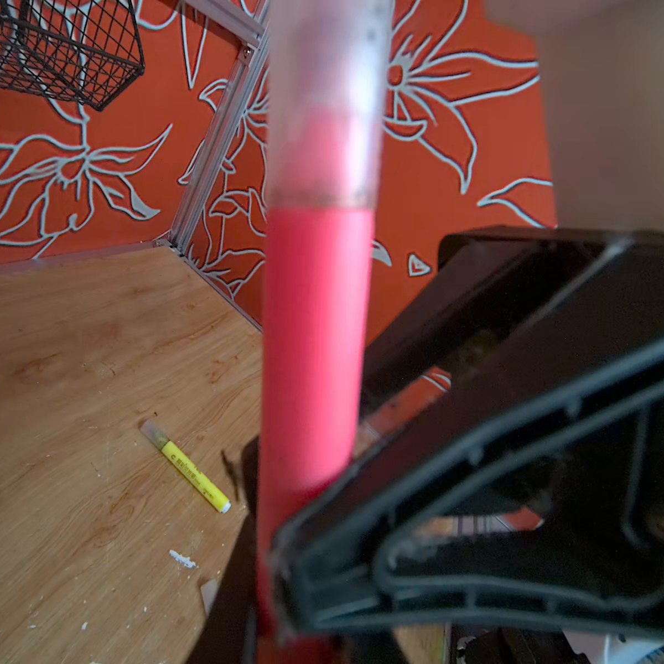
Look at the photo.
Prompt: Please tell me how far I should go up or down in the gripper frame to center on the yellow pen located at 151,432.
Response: down by 22.0 cm

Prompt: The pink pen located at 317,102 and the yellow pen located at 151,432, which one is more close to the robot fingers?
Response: pink pen

